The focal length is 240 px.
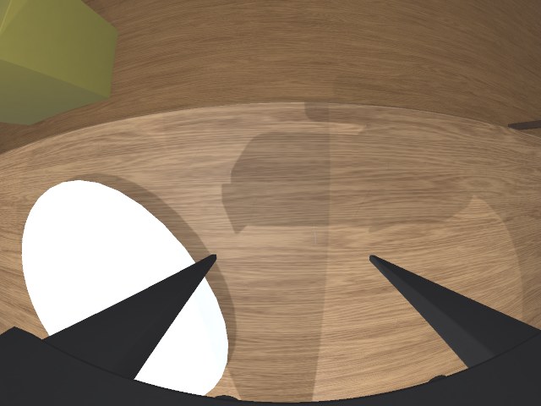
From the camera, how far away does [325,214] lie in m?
0.183

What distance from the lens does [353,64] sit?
99.6 cm

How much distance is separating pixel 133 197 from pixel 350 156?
0.585 feet

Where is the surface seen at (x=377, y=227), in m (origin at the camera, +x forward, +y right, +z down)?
(0.184, 0.086, 0.019)

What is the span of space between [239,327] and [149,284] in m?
0.089

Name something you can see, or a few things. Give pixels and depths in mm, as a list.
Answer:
- plate (112, 263): 187 mm

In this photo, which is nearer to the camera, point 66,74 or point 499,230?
point 499,230

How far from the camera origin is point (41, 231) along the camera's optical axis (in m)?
0.173

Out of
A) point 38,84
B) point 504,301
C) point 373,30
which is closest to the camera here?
point 504,301

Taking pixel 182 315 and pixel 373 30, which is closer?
pixel 182 315

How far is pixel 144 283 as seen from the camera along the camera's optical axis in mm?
189

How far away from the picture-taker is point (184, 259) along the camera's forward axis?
0.167 metres

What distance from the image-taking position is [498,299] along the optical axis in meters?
0.197

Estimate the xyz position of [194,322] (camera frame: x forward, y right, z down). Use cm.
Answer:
(18.5, -6.4, 10.2)

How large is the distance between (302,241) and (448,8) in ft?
6.015

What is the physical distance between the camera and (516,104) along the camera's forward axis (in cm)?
98.1

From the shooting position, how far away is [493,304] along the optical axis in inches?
7.79

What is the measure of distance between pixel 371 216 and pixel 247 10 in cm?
125.9
